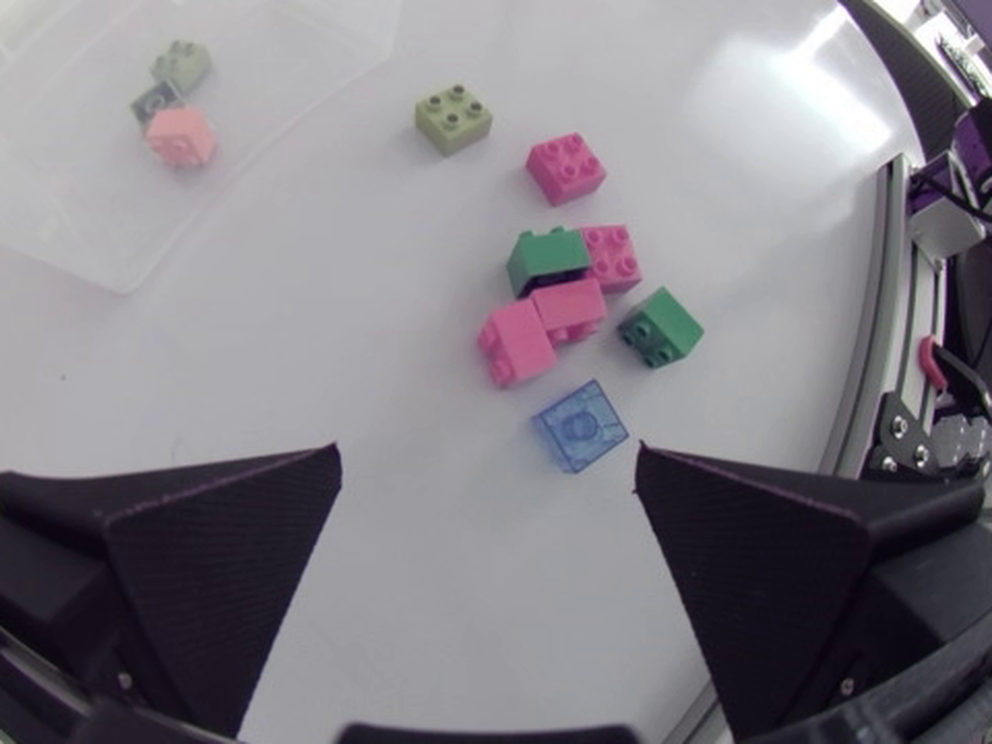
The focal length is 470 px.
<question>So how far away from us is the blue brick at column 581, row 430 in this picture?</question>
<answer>~20.0 cm</answer>
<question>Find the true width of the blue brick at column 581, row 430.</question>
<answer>~3.5 cm</answer>
